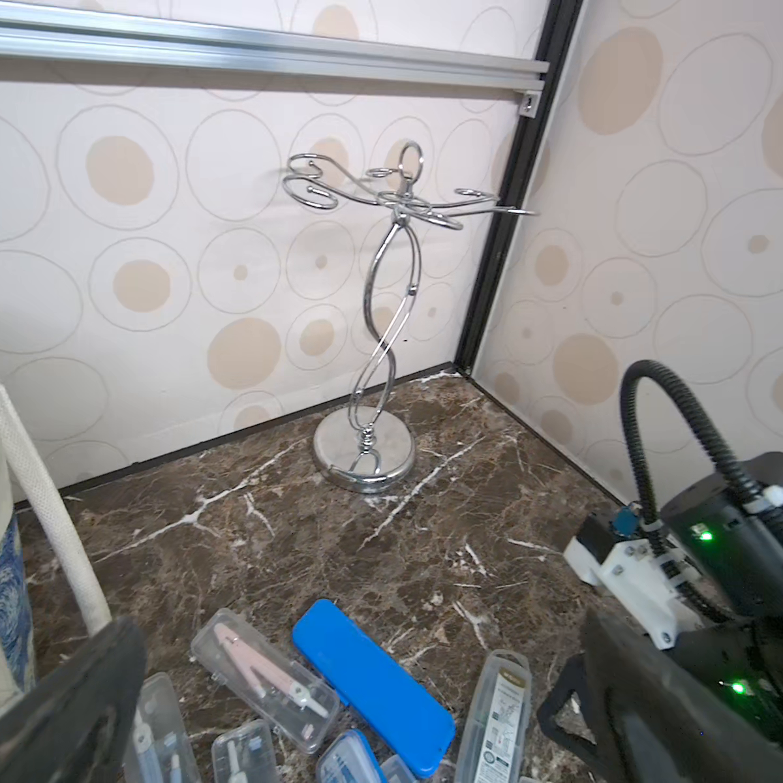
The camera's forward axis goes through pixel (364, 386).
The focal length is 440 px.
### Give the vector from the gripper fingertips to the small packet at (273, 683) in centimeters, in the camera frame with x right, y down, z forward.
(-7.6, 18.7, 28.4)

